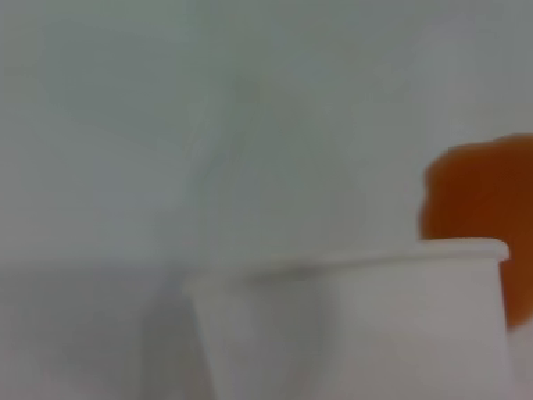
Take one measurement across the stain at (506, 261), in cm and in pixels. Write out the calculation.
True size ≈ 5.2 cm
Edges: (482, 144), (520, 326)
Size in the image = √((520 − 482)² + (326 − 144)²) = 186 px
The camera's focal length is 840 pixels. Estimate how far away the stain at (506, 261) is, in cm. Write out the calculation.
Depth = focal length × true size ÷ size in the image = 840 × 5.2 ÷ 186 = 23.5 cm
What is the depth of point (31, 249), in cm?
23.7
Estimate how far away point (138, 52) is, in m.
0.26
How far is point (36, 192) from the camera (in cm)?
24.3
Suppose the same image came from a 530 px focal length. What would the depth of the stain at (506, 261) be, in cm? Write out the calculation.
Depth = focal length × true size ÷ size in the image = 530 × 5.2 ÷ 186 = 14.8 cm
